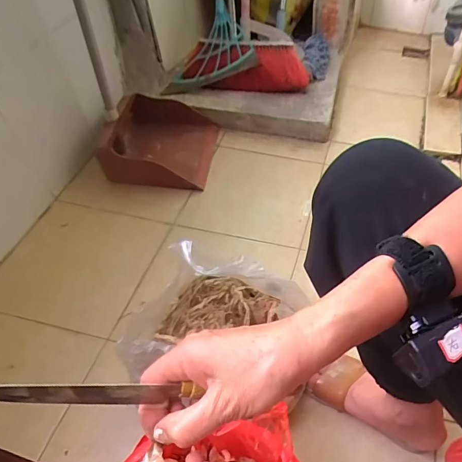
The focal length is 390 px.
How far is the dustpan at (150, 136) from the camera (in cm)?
100.8
